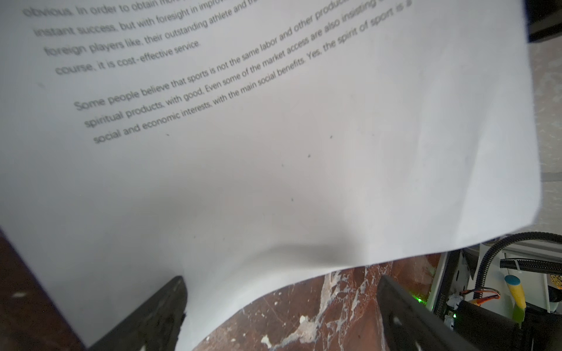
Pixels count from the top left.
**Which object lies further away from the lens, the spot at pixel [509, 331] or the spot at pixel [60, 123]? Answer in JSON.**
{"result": "spot at pixel [509, 331]"}

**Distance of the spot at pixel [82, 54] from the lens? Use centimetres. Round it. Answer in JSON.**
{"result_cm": 8}

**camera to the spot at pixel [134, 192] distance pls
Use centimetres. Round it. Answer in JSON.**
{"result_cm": 9}

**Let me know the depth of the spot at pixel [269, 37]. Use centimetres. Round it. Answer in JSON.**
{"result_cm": 11}

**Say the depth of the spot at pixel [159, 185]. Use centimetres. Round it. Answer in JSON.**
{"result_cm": 9}

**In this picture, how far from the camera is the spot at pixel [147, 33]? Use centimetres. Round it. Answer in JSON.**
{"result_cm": 9}

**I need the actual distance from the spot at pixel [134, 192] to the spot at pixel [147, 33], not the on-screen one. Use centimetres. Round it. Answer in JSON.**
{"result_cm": 7}

